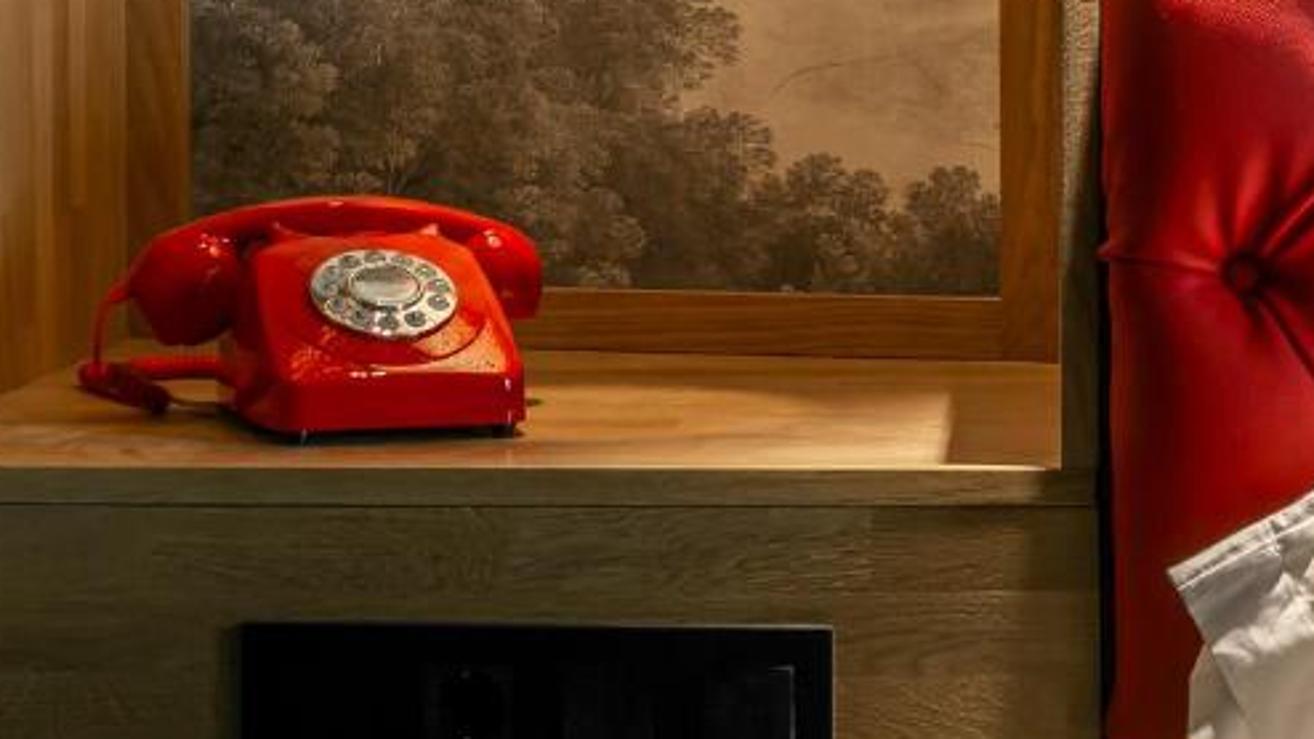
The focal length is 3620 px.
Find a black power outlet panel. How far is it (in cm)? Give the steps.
Pixel: (530, 711)
Endpoints: (243, 705), (825, 711)
Apparent size = √((825 - 243)² + (711 - 705)²) = 582 px
Physical size ≈ 28.9 cm
Distance from the camera = focal length × physical size / apparent size = 3620 × 28.9 / 582 = 179.8 cm
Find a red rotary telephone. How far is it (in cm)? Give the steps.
Pixel: (333, 317)
Endpoints: (91, 322), (533, 312)
Apparent size = √((533 - 91)² + (322 - 312)²) = 442 px
Physical size ≈ 23.1 cm
Distance from the camera = focal length × physical size / apparent size = 3620 × 23.1 / 442 = 189.2 cm
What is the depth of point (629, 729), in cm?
179.6
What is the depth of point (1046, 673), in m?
1.804
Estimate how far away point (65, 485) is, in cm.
180.4
